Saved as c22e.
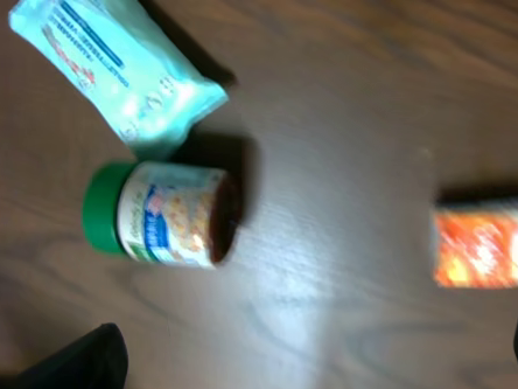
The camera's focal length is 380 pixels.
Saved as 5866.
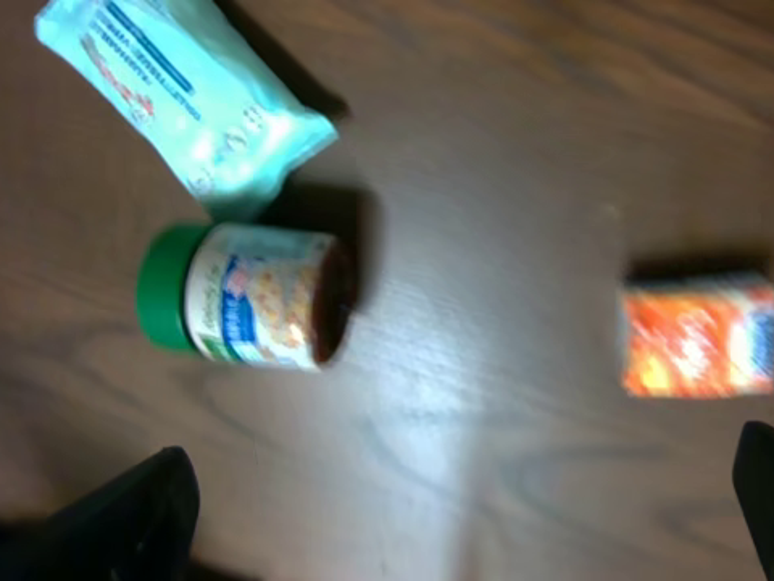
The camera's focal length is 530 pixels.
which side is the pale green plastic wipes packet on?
Left.
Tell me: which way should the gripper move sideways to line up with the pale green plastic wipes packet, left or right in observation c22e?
Left.
